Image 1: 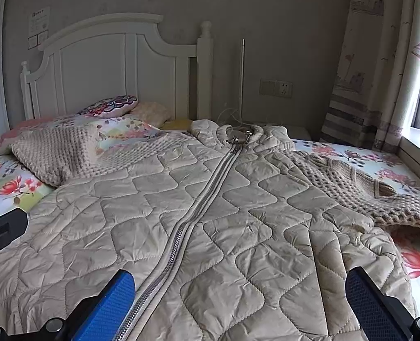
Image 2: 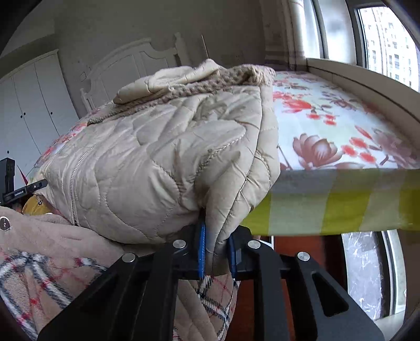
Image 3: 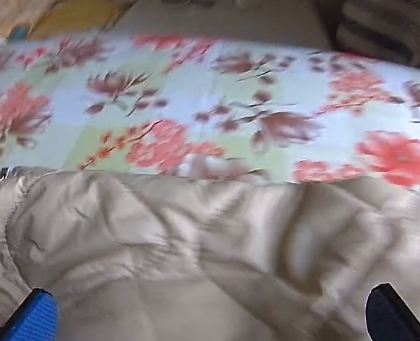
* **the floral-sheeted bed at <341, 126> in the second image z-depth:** 0.138 metres
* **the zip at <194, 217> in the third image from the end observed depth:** 0.335 metres
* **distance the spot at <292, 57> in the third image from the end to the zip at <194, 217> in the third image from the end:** 1.156 metres
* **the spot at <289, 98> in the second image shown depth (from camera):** 0.220 metres
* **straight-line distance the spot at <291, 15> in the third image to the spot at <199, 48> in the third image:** 0.591 metres
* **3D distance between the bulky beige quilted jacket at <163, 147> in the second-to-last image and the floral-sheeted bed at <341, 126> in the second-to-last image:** 0.193 metres
